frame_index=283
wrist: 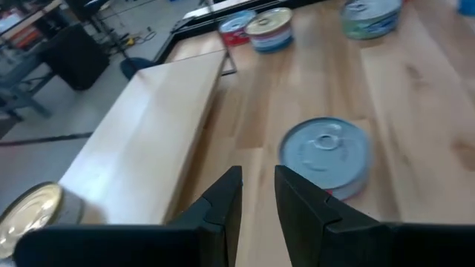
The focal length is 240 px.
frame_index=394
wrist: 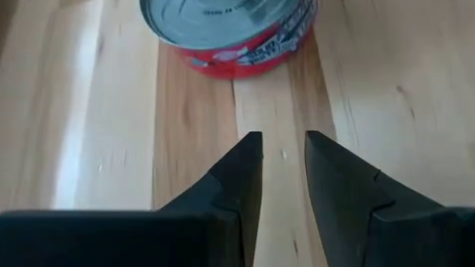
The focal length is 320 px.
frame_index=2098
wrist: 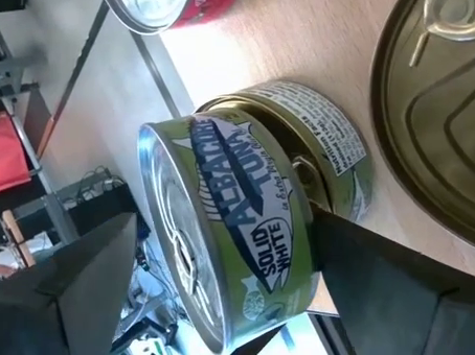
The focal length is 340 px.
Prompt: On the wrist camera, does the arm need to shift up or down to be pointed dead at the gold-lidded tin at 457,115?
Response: up

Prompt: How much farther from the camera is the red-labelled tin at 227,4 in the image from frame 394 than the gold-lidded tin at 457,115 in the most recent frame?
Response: 5.9 cm

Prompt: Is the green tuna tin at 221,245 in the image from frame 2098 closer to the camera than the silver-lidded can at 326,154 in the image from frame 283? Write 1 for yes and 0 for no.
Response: 1

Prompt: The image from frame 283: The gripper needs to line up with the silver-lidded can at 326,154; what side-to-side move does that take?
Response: right: 7.5 cm

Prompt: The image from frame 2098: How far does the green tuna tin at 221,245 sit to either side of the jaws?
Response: left: 0.4 cm

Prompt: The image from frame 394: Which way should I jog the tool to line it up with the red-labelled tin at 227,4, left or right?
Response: left

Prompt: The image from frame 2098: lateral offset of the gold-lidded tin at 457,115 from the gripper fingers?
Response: right: 5.1 cm

